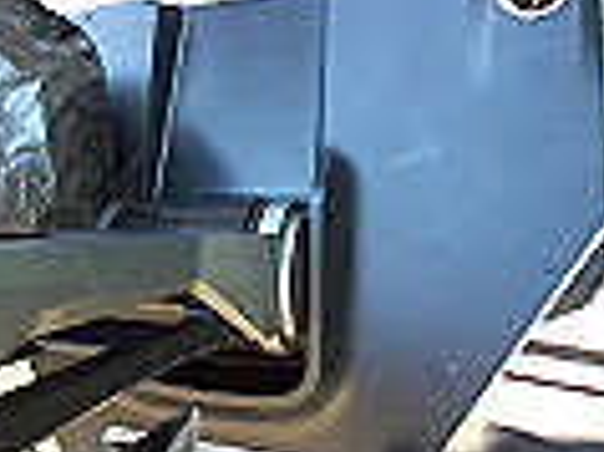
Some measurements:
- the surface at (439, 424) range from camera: 36.6 cm.
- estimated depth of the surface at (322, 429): 38.0 cm.
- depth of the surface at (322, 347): 38.3 cm.
